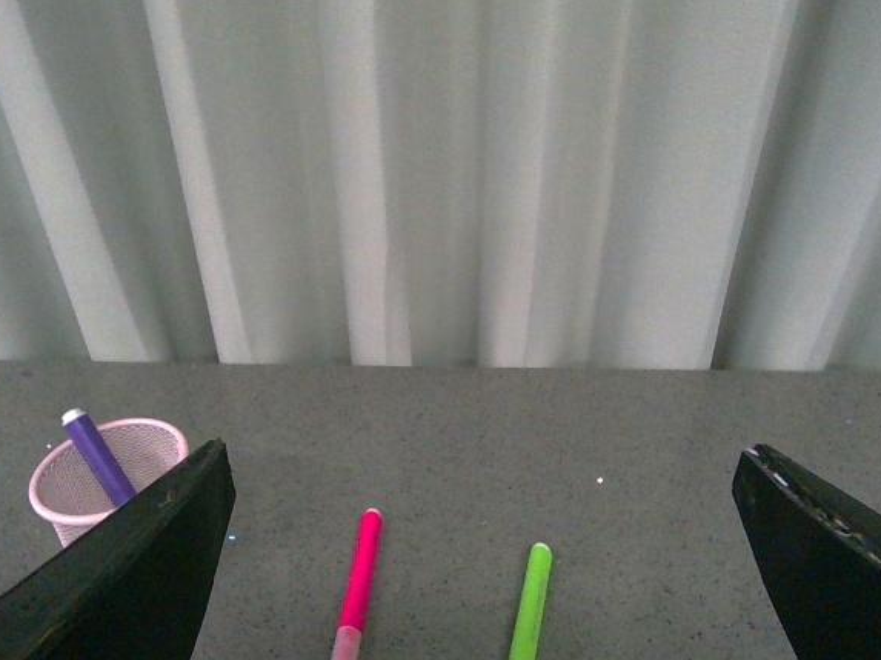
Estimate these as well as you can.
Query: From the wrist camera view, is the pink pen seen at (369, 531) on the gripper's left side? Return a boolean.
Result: true
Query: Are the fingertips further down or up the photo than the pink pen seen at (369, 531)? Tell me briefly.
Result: In the photo, the fingertips appear further up.
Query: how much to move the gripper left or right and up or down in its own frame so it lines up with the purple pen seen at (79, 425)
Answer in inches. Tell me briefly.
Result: Go 9.1 in to the left and 7.3 in down.
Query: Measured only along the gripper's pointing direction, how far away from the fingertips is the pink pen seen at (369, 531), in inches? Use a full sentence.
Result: The forward offset of the pink pen seen at (369, 531) from the gripper's fingertips along the approach axis is 9.1 in.
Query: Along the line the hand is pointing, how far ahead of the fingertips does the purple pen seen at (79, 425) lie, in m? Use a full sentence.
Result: Measured along the approach axis, the fingertips are short of the purple pen seen at (79, 425) by 0.232 m.
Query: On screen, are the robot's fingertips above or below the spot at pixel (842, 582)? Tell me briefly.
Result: The robot's fingertips appear above the spot at pixel (842, 582) in the image.
